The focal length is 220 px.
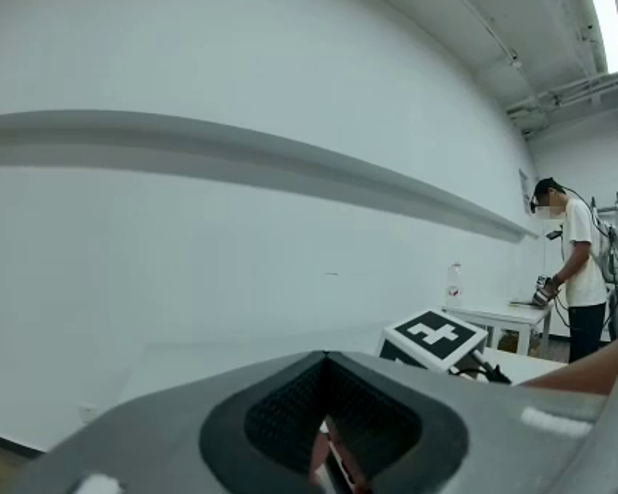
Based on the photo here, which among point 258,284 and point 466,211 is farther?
point 466,211

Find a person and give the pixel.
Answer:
[576, 269]

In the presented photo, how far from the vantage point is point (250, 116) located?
68.6 centimetres

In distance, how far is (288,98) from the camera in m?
0.748

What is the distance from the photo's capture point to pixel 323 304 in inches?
36.72

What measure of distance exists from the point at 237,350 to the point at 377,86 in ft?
4.356

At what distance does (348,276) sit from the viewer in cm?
98.9

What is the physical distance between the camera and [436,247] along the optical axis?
1.270 m

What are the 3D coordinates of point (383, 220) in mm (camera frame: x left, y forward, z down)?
(-382, 1087, -139)

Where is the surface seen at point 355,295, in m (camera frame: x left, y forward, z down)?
(-0.217, 1.001, 0.230)

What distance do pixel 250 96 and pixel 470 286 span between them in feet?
6.075

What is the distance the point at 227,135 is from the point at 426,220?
45.97 inches

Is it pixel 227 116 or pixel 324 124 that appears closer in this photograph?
pixel 227 116

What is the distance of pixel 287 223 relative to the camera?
2.892 feet

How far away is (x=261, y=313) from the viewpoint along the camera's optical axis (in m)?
0.823

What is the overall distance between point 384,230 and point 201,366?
0.974 m

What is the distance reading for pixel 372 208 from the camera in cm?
106.3

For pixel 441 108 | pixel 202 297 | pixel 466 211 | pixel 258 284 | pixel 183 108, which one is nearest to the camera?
pixel 183 108
